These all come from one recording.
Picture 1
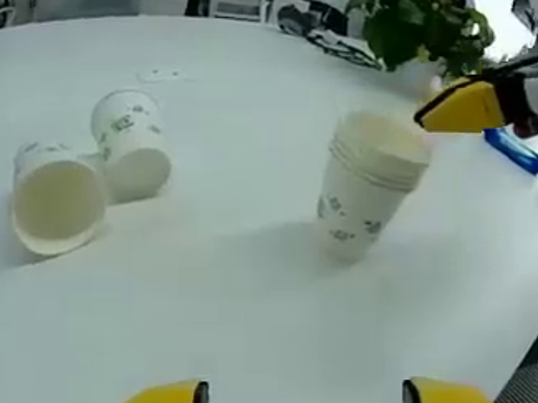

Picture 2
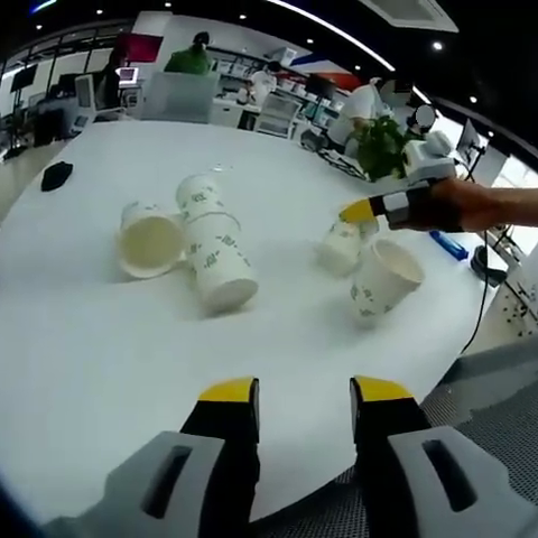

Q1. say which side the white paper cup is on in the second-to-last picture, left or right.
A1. right

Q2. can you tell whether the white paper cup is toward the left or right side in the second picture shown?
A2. right

